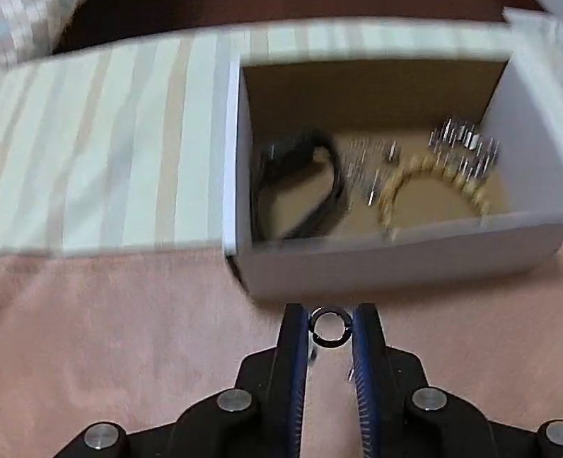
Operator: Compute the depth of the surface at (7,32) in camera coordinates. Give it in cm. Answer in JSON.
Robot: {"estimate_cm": 39}
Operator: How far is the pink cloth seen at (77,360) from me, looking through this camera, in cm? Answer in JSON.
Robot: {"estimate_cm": 23}
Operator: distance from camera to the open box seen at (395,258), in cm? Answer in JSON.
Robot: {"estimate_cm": 20}
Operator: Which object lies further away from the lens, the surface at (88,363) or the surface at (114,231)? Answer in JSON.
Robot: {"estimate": "surface at (114,231)"}
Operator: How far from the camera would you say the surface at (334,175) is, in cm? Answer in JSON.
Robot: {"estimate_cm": 28}
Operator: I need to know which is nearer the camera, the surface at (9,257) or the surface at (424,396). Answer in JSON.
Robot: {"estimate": "surface at (424,396)"}
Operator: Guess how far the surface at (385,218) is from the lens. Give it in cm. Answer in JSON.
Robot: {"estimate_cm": 26}
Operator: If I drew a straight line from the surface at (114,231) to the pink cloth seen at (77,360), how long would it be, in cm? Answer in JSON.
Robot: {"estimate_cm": 9}
